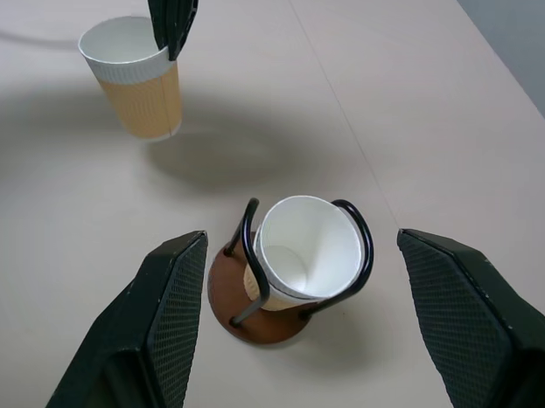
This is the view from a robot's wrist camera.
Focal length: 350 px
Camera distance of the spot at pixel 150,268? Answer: 0.074 metres
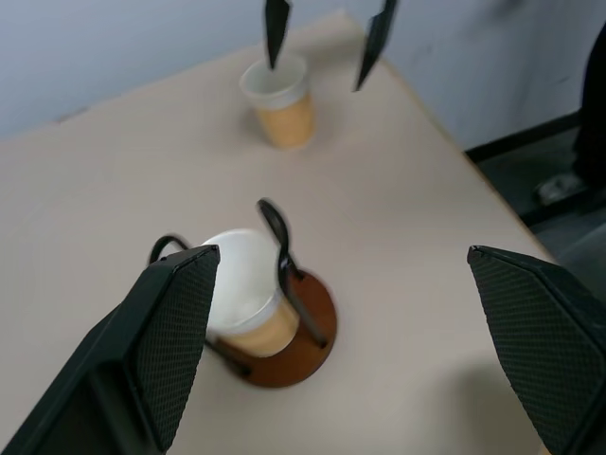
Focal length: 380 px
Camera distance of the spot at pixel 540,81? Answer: 0.999 metres
